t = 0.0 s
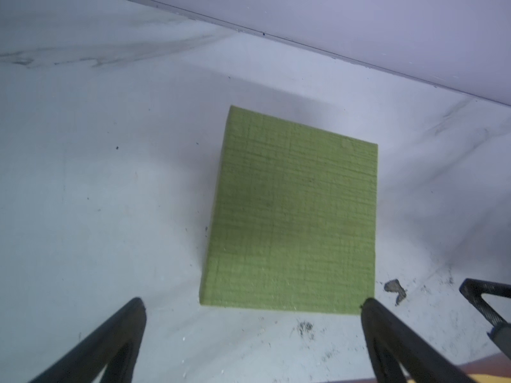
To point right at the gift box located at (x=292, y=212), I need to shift 0.026 m to the right and 0.004 m up.
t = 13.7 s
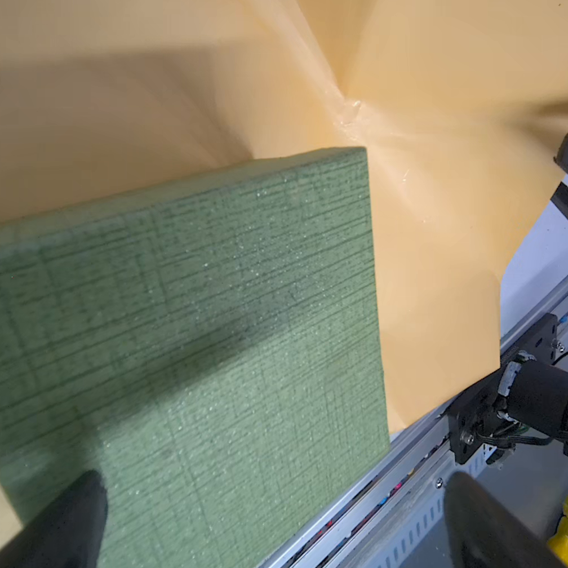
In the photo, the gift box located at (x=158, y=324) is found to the left of the gripper.
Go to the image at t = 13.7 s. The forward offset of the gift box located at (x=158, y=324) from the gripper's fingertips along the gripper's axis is 0.025 m.
